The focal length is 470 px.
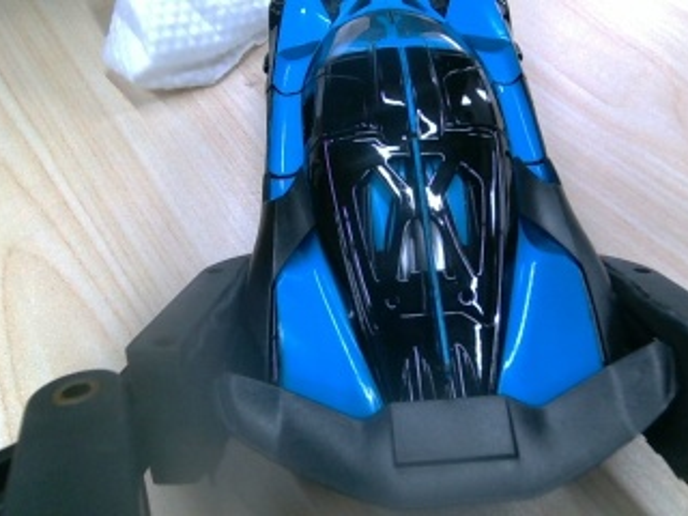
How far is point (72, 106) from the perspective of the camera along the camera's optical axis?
0.500 feet

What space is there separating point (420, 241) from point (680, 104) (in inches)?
4.71

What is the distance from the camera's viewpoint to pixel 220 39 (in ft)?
0.494

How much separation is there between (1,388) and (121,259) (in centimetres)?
3.7

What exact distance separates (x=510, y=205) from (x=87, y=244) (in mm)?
106

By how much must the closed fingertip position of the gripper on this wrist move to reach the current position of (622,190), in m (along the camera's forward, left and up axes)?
(0.010, -0.058, 0.025)

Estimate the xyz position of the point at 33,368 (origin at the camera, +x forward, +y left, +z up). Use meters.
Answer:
(0.110, 0.069, -0.025)

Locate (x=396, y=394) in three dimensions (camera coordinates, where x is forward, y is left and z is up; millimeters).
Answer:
(65, -8, -19)

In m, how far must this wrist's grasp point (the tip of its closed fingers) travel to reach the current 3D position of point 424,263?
0.041

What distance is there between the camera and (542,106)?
0.138m

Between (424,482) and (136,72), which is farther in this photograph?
(136,72)

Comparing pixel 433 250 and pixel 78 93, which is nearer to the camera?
pixel 433 250

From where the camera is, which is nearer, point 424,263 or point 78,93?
point 424,263

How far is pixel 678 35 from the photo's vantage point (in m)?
0.150

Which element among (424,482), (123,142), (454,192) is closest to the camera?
(424,482)

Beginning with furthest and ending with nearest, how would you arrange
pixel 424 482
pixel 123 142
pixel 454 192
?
pixel 123 142, pixel 454 192, pixel 424 482

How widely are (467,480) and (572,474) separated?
0.043 ft

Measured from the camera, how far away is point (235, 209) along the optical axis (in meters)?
0.128

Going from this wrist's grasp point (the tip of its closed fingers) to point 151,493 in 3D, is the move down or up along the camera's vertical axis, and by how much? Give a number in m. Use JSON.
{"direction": "down", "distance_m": 0.034}

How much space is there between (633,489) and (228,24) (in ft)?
0.535

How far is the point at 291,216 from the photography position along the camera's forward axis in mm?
80

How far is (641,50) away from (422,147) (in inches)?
4.80

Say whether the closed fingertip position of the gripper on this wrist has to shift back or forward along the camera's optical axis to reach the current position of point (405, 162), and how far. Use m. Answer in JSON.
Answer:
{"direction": "back", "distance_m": 0.034}

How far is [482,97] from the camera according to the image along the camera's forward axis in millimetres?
86

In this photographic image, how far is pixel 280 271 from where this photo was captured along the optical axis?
7.4 centimetres

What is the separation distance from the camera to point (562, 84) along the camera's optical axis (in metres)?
0.142

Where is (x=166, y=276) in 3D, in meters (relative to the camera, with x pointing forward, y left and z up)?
(0.119, 0.043, -0.005)
